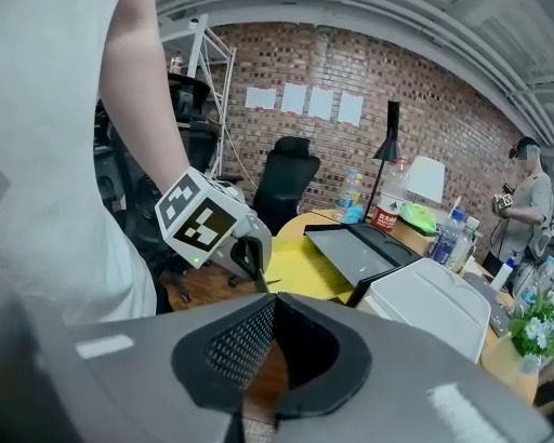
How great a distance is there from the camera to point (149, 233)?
727 millimetres

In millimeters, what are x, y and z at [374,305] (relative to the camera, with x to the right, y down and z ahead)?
(148, 128, 214)

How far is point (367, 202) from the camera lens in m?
1.641

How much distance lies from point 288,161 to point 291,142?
6.49 inches

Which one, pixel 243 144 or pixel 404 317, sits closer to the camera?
pixel 404 317

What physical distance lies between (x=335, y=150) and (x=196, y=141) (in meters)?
1.302

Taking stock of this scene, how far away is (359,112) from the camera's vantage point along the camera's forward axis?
4.269ft

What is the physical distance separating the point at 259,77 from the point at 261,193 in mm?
1199

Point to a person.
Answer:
(525, 199)

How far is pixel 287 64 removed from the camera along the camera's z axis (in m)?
1.213

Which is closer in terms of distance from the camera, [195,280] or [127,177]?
[127,177]

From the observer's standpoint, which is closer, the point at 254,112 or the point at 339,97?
the point at 339,97

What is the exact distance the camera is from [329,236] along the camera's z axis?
41.6cm

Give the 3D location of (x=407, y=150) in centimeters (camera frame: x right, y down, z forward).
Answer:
(134.1, -71.8, 134.1)

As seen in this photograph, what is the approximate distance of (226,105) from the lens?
145.0 centimetres

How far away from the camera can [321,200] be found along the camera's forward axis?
1736 millimetres

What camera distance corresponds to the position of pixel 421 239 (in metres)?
0.476

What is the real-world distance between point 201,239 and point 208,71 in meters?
1.598
